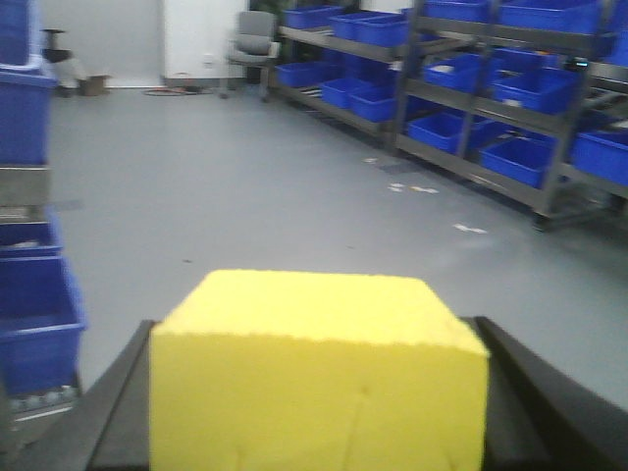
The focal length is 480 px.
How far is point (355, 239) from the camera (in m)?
2.351
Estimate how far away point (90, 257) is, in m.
2.010
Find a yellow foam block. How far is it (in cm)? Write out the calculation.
Location: (315, 392)
Edge pixels: (150, 369), (488, 369)
Size in pixels = 488 − 150 = 338 px
Real size ≈ 5.2 cm
Distance = focal length × real size / size in pixels = 480 × 5.2 / 338 = 7.4 cm
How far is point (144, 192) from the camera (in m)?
2.684
